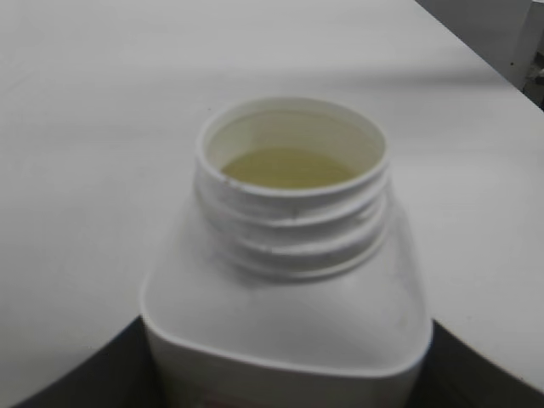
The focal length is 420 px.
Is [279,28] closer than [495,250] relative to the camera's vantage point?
No

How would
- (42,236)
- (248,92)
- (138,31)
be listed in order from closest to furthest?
(42,236) → (248,92) → (138,31)

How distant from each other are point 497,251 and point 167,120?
20.2 centimetres

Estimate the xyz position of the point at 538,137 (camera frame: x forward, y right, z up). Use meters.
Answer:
(0.267, 0.168, 0.033)

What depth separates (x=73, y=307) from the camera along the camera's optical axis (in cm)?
16.9

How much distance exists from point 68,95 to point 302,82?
166mm

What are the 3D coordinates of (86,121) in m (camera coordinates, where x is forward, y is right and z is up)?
(0.270, -0.119, 0.044)

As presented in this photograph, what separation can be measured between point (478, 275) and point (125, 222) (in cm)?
16.4

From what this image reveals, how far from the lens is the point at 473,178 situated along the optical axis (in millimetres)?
235

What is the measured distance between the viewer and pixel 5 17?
1.307ft

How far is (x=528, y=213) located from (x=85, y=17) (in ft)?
1.32

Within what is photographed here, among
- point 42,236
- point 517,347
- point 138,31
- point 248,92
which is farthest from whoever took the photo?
point 138,31

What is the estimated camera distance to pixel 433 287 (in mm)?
179

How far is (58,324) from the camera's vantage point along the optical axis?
163 mm

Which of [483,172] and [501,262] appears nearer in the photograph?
[501,262]

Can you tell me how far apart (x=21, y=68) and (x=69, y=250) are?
20.3 cm

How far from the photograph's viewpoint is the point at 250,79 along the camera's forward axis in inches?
12.49

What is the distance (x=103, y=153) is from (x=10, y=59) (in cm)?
16.1

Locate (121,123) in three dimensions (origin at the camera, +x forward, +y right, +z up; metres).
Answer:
(0.268, -0.096, 0.042)

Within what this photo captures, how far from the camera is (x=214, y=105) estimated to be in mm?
286

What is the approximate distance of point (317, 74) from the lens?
326 millimetres

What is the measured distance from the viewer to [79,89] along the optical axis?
0.981ft
